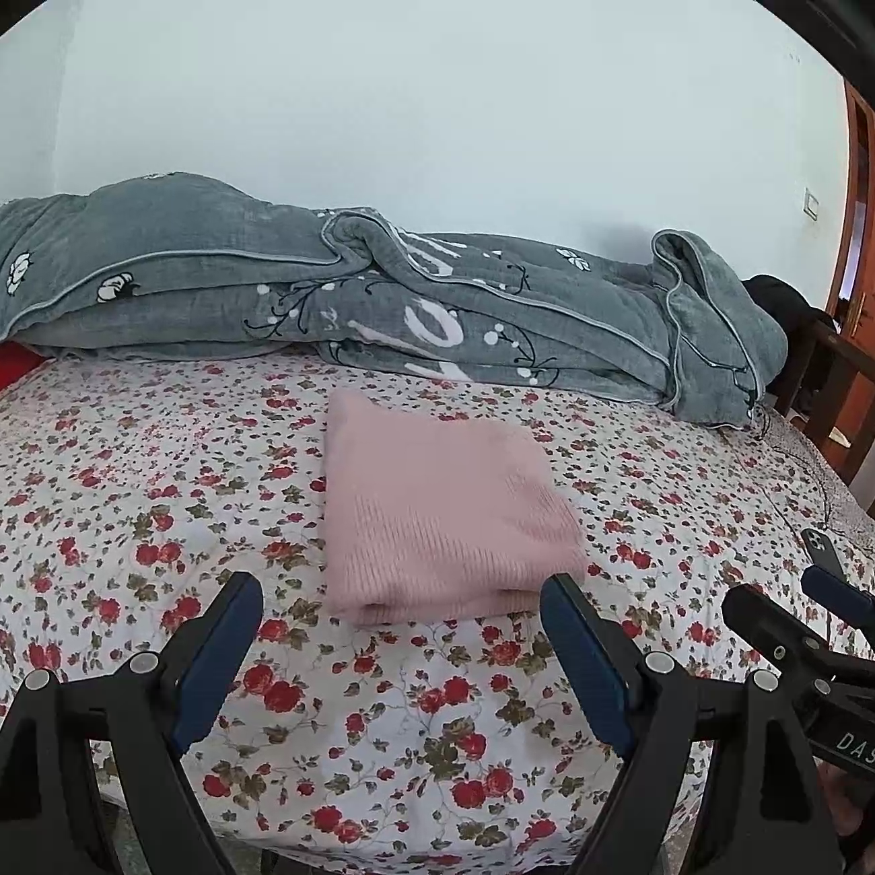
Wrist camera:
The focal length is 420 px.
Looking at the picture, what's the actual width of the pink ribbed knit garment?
Best guess: 19.4 centimeters.
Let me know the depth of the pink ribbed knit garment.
Roughly 29.2 centimeters from the viewpoint.
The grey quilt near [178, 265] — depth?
Roughly 49.7 centimeters.
